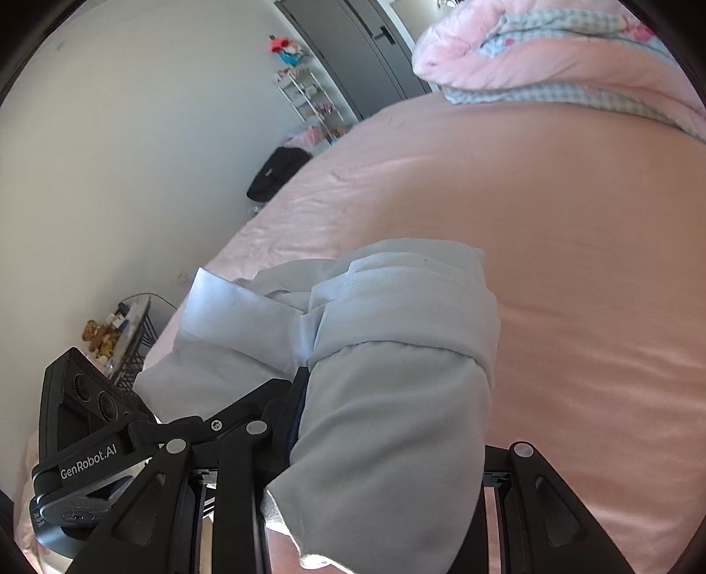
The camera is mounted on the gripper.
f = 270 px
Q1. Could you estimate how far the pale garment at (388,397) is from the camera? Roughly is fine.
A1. 7 cm

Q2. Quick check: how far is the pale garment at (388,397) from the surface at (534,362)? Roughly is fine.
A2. 13 cm

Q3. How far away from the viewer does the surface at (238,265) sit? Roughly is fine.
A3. 50 cm

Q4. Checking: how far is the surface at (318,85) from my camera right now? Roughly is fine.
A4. 184 cm

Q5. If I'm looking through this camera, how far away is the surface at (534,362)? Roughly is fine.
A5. 15 cm

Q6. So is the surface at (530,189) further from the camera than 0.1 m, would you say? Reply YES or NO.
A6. YES

